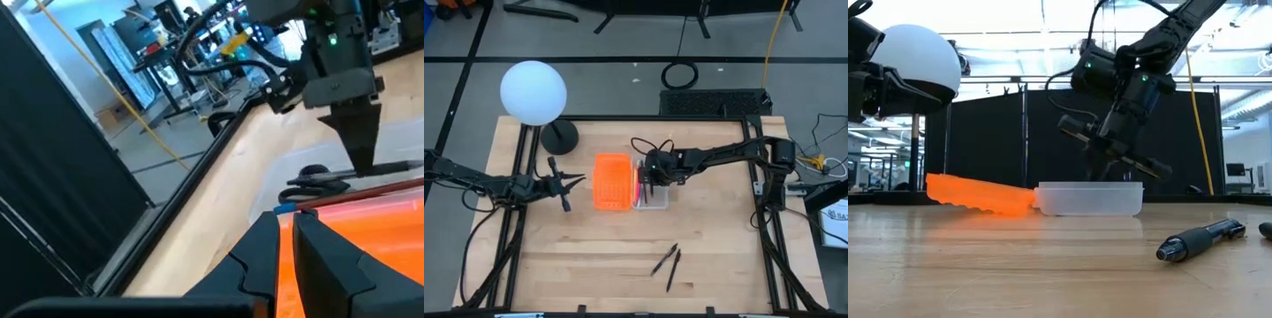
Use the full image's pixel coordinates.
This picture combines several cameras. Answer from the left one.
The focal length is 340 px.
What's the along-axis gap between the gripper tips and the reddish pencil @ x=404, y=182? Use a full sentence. Along the gripper's pointing direction, the reddish pencil @ x=404, y=182 lies ahead of the fingertips by 19.5 centimeters.
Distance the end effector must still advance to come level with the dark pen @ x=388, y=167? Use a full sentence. Ignoring sideways offset, the dark pen @ x=388, y=167 is ahead of the fingertips along the approach axis by 22.1 centimeters.
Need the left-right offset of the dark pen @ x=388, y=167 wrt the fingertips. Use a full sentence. The off-center distance of the dark pen @ x=388, y=167 from the gripper centerline is 12.8 centimeters right.
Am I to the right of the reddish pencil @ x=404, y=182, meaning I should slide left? No.
